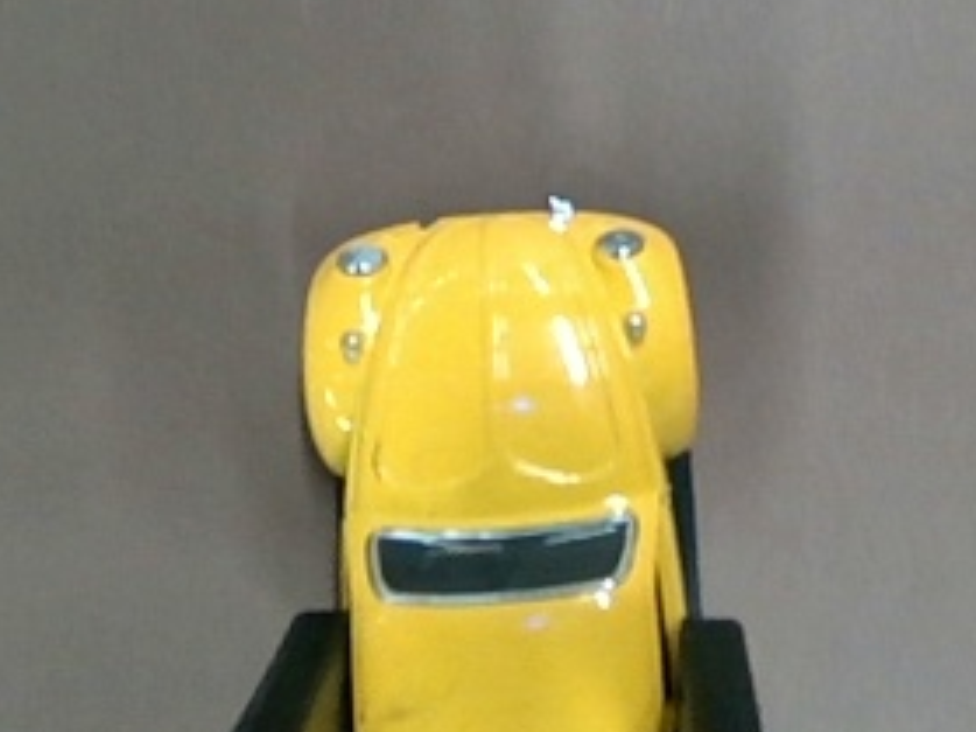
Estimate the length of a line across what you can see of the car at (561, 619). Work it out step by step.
Actual span ≈ 3.6 cm
Endpoints: (351, 619), (683, 619)
Span in the image = 683 − 351 = 332 px
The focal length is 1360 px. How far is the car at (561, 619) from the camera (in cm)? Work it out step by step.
Depth = focal length × actual span ÷ span in the image = 1360 × 3.6 ÷ 332 = 14.7 cm
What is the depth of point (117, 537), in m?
0.178
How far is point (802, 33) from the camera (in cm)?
18.1
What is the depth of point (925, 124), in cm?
18.2
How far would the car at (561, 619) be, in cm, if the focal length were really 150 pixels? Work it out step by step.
Depth = focal length × actual span ÷ span in the image = 150 × 3.6 ÷ 332 = 1.6 cm
